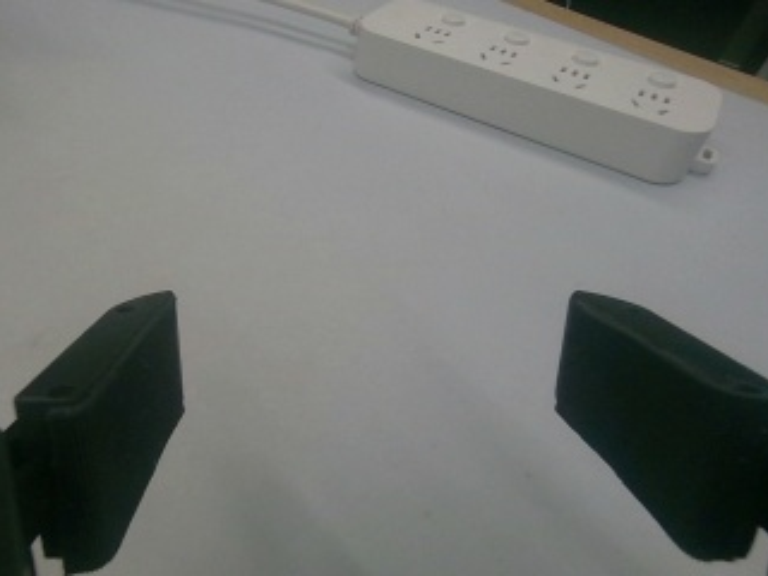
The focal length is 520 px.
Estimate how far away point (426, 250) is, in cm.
22.9
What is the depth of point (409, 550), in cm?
14.5
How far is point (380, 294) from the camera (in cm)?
21.0
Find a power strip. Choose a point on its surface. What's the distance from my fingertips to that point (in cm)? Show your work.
Where the fingertips would meet: pixel (352, 318), depth ≈ 11.2 cm
Power strip: pixel (618, 111), depth ≈ 25.8 cm
Ahead = object depth - fingertip depth = 25.8 - 11.2 = 14.6 cm
Right of the fingertips ≈ 14.4 cm
Down from the fingertips ≈ -9.4 cm
Distance = √(ahead² + right² + down²) = √(14.6² + 14.4² + (-9.4)²) = 22.6 cm
